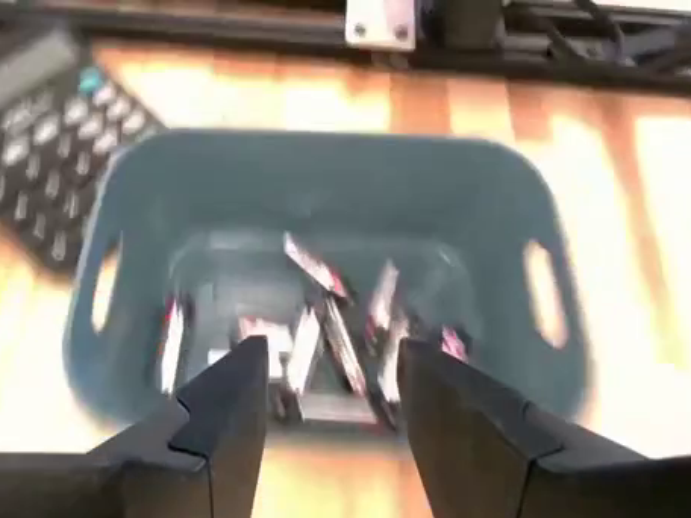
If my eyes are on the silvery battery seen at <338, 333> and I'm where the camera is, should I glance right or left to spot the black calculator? Left
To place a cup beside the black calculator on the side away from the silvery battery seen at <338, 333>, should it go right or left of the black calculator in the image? Left
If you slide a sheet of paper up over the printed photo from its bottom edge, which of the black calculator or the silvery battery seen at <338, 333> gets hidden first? The silvery battery
